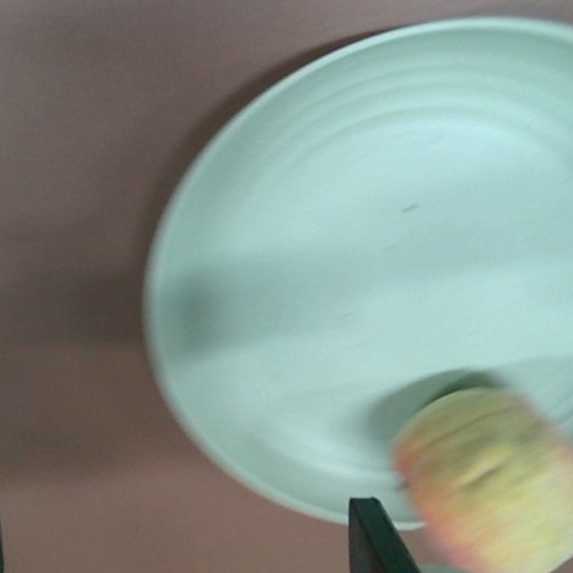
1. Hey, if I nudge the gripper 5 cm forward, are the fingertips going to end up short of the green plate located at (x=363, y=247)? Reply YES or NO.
YES
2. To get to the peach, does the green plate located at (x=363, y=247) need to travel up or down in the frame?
down
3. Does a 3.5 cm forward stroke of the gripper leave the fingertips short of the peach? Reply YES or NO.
YES
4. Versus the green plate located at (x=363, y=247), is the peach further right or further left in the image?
right
